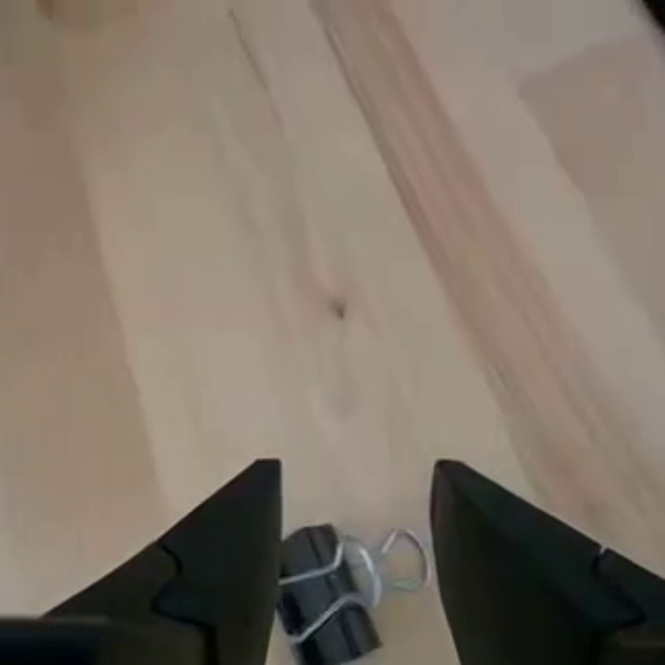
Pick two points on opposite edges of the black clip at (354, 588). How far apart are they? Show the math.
Physical size ≈ 3.0 cm
Endpoints: (333, 528), (375, 646)
Apparent size = √((375 - 333)² + (646 - 528)²) = 125 px
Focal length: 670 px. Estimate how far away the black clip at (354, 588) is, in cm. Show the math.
Depth = focal length · physical size / apparent size = 670 · 3.0 / 125 = 16.1 cm
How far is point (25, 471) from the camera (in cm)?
19.7
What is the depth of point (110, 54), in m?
0.241
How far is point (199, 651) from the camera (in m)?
0.055
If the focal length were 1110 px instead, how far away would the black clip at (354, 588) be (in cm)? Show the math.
Depth = focal length · physical size / apparent size = 1110 · 3.0 / 125 = 26.6 cm
